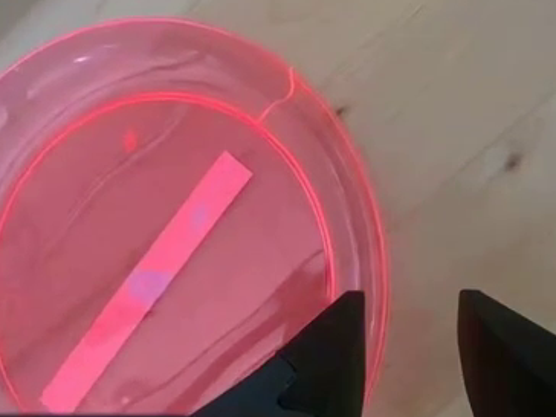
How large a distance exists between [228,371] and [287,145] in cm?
6.6

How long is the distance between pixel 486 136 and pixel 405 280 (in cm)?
4.4

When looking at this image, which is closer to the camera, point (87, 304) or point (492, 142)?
point (492, 142)

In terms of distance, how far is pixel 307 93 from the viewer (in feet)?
0.473

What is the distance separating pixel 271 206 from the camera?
142mm

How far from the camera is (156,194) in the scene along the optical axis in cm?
15.4

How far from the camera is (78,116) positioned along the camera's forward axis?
0.549ft

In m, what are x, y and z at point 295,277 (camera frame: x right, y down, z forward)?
(0.005, 0.019, 0.137)

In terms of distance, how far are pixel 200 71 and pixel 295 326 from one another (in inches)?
3.18

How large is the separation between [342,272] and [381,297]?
0.012 m

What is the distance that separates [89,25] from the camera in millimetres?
173

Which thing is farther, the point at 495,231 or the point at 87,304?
the point at 87,304

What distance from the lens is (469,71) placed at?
0.423 ft

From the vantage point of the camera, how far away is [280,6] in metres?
0.152

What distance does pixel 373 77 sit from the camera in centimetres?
13.8

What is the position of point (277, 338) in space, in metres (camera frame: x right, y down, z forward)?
(0.000, 0.036, 0.136)

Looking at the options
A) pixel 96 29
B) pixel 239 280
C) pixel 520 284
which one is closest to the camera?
pixel 520 284

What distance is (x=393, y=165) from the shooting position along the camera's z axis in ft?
0.436

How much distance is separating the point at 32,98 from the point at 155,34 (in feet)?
0.145

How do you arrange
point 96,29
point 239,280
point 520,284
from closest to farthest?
point 520,284 → point 239,280 → point 96,29

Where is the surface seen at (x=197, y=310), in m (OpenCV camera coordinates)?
(-0.022, 0.029, 0.146)

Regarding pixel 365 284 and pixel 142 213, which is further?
pixel 142 213

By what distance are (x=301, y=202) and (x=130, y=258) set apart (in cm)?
5.4
